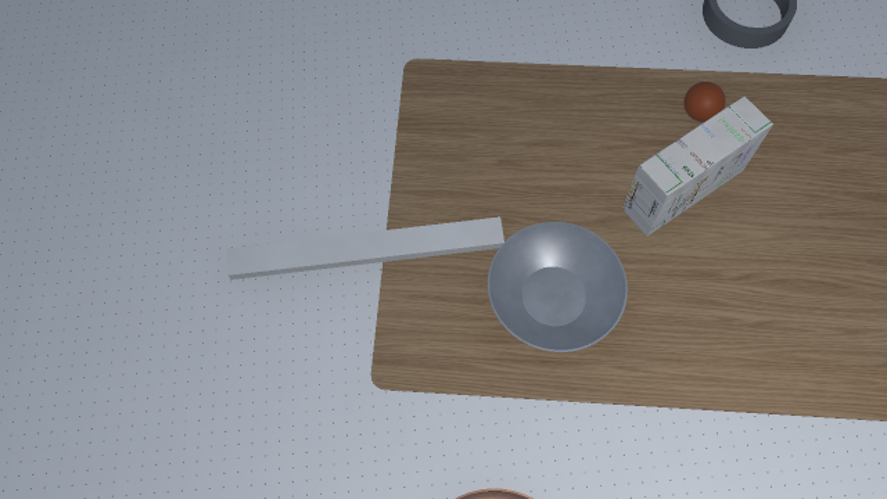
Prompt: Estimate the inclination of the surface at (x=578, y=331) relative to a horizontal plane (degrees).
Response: about 39 degrees

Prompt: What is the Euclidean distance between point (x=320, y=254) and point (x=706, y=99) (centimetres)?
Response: about 40.2 cm

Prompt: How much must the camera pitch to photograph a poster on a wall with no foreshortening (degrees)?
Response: about 66 degrees

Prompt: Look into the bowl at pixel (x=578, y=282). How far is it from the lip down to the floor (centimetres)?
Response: about 2.9 cm

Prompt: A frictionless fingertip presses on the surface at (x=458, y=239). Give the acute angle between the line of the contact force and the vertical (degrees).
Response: about 0 degrees

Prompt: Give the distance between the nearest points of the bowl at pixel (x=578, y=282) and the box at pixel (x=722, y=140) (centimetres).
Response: about 4.7 cm

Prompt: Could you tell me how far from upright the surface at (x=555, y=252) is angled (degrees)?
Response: about 53 degrees

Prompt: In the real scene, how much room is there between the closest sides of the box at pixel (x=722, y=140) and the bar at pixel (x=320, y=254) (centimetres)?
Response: about 11.9 cm

